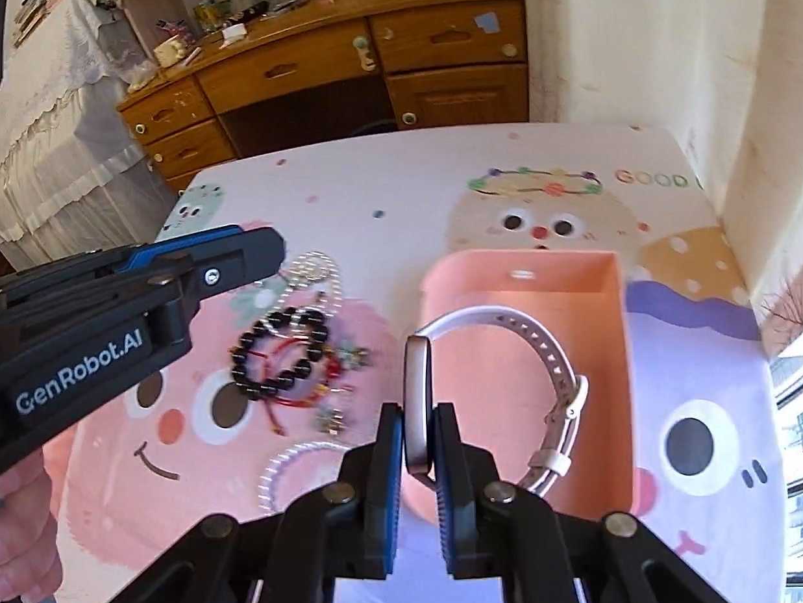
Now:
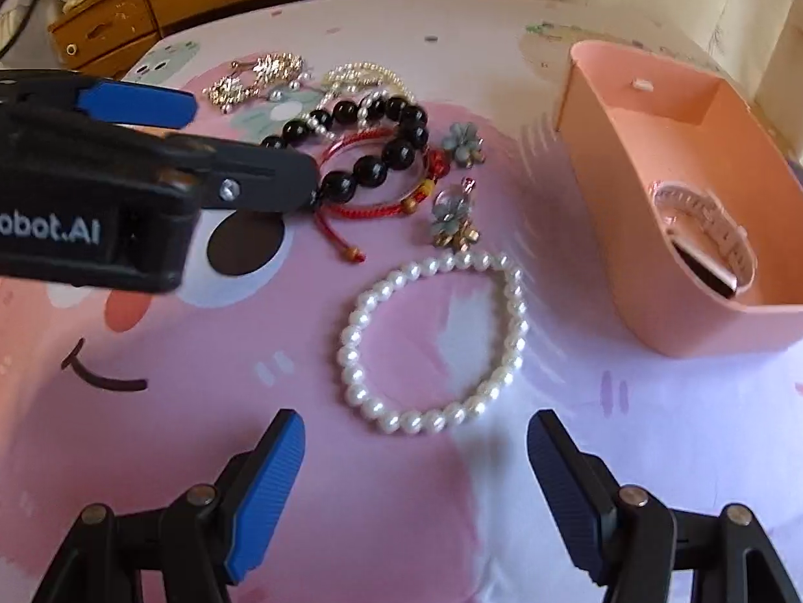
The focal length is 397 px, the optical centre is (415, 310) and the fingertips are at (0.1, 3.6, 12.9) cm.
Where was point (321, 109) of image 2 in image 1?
[275, 313]
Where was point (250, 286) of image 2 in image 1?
[229, 435]
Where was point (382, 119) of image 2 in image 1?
[310, 325]
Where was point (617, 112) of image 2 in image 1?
[504, 295]
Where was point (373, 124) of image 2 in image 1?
[304, 329]
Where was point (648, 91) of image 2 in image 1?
[528, 278]
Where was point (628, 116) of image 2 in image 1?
[514, 298]
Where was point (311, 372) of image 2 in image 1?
[249, 491]
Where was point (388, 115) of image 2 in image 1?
[311, 325]
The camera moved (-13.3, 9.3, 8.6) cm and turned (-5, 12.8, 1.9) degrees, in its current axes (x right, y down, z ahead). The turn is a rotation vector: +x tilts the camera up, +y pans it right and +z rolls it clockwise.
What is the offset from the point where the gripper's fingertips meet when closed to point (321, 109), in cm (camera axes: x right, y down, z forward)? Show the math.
In image 1: (275, 313)
Lens distortion: too large to triangulate
Estimated depth ~ 19.8 cm
Right of the camera ~ -5.3 cm
Down from the camera ~ -11.3 cm
Offset = (right, down, depth) - fingertips = (-5.3, -11.3, 19.8) - (0.1, 3.6, 12.9) = (-5.4, -14.9, 6.9) cm
Between the fingers? no
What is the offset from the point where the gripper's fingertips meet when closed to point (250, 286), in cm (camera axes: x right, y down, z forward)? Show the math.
In image 1: (229, 435)
Lens distortion: too large to triangulate
Estimated depth ~ 16.1 cm
Right of the camera ~ -7.2 cm
Down from the camera ~ -1.0 cm
Offset = (right, down, depth) - fingertips = (-7.2, -1.0, 16.1) - (0.1, 3.6, 12.9) = (-7.3, -4.6, 3.2) cm
Between the fingers? no
